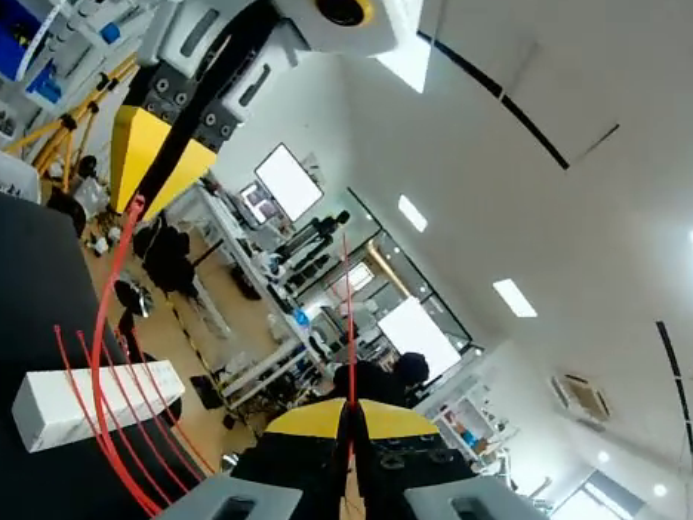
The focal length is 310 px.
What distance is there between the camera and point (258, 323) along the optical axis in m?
3.612

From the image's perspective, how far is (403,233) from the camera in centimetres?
609.9

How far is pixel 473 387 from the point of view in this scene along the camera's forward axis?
399.5 centimetres

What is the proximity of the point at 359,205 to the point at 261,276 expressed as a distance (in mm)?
4872

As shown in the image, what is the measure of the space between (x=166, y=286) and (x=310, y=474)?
1894mm

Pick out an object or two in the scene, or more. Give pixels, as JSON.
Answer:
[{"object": "tape", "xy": [101, 334]}]

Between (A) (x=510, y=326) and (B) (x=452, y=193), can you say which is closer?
(B) (x=452, y=193)

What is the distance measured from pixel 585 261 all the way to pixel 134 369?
259.6cm

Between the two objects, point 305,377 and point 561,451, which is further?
point 561,451

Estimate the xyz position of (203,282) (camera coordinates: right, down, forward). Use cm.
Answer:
(-149.4, 22.6, 302.2)

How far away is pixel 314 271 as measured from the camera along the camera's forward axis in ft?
18.014

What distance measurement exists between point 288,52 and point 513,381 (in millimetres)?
5293

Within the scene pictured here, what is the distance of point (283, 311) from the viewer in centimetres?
189.1

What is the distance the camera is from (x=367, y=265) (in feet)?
20.639

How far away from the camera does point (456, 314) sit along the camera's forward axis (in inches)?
238.11

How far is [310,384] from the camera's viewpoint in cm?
296.5

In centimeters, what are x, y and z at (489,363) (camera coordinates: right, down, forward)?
(225.1, 163.0, 436.8)

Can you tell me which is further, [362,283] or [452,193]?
[362,283]
